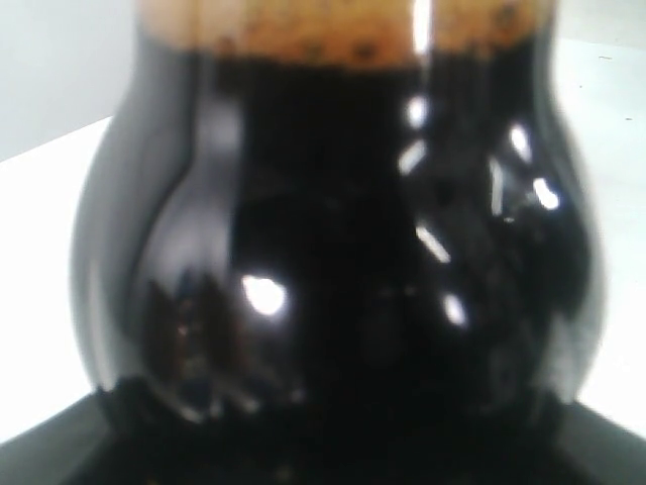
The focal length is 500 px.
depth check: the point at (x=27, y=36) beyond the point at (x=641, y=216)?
yes
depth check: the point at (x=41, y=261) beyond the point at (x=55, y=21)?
no
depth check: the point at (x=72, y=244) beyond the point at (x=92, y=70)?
no
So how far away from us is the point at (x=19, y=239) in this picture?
The point at (x=19, y=239) sits about 0.317 m away.
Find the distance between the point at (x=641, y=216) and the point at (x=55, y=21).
About 0.451 m.
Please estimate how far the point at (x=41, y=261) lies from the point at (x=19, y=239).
Around 0.029 m.
